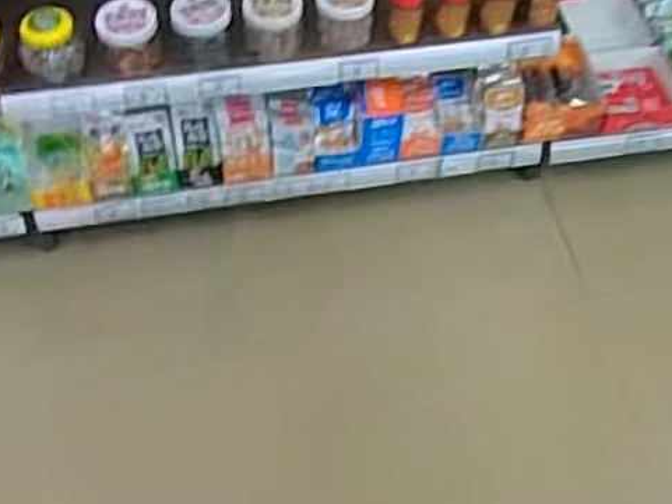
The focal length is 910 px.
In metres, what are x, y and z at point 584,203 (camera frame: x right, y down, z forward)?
(0.458, -0.092, 1.676)

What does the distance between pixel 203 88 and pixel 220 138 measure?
0.370 ft

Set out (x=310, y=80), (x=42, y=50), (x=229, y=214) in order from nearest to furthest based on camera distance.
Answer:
(x=42, y=50)
(x=310, y=80)
(x=229, y=214)

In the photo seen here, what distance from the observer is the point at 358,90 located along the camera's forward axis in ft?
4.836

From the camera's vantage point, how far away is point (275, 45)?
1358 mm

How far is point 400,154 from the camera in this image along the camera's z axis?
1.532 m

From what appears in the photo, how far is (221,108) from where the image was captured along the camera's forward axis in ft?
4.735

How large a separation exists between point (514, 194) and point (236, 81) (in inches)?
23.24

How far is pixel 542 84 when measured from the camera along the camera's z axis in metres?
1.556

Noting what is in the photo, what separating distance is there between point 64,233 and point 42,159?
13.7 centimetres

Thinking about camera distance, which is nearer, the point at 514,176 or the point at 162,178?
the point at 162,178

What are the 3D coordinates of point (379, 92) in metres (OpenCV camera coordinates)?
(0.071, -0.262, 1.475)

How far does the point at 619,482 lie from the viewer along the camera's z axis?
133.1cm

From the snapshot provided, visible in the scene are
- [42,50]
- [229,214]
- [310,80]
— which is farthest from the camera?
[229,214]

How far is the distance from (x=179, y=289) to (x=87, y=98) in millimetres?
419

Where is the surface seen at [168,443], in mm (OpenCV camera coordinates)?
(-264, 298, 1464)

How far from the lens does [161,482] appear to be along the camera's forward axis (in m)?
1.430

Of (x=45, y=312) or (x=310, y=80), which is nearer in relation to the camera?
(x=310, y=80)

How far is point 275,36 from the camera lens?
135.2 centimetres

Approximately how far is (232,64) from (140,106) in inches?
6.30

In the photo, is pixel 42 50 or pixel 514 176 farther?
pixel 514 176

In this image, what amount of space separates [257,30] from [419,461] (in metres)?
0.677

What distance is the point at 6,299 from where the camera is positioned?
1.580m
